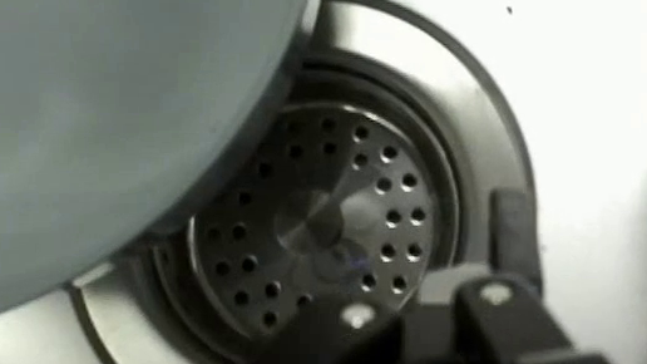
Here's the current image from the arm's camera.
the spot at column 636, row 133 depth (from camera): 23 centimeters
depth to the spot at column 42, row 48: 25 centimeters
sensor-to-spot at column 284, row 281 distance: 24 centimeters
the spot at column 246, row 217 distance from viewpoint: 25 centimeters
the spot at column 490, row 144 range from camera: 24 centimeters
the spot at column 601, row 127 depth (from camera): 24 centimeters
the spot at column 359, row 60 depth (from camera): 25 centimeters
